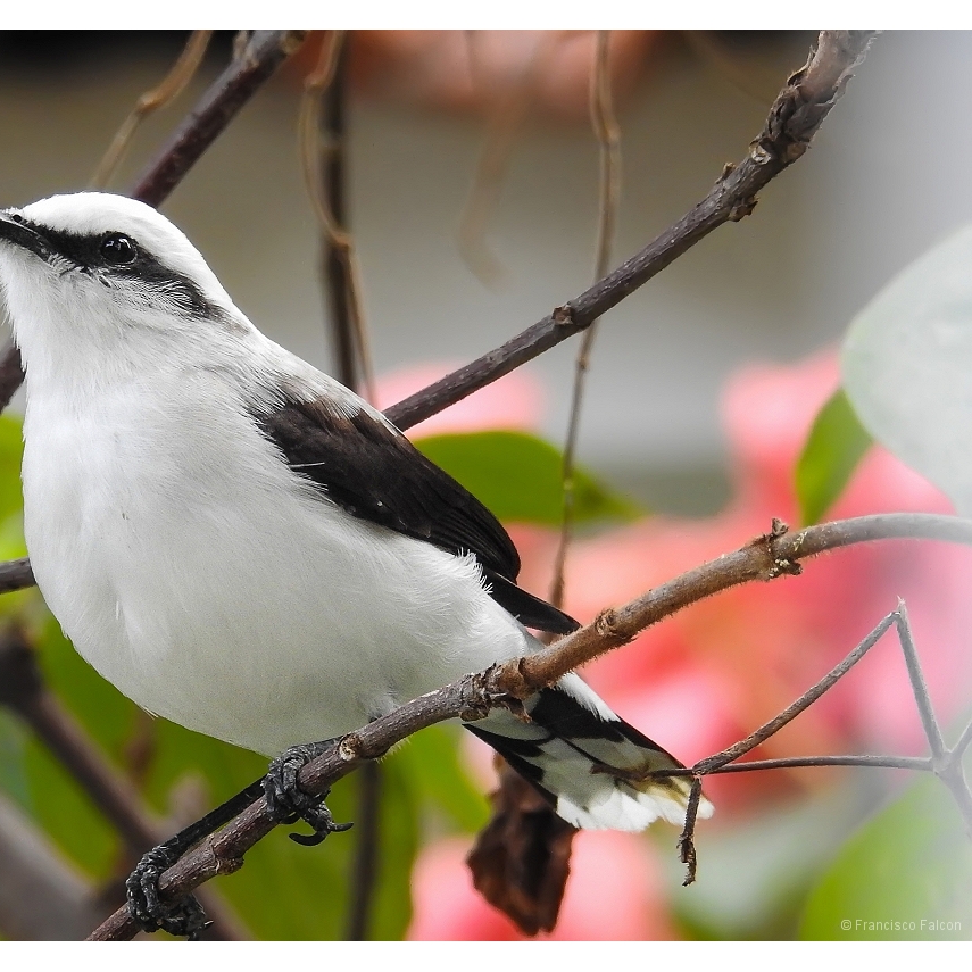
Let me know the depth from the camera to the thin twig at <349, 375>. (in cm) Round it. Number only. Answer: 38
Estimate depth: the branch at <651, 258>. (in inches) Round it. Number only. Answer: 12
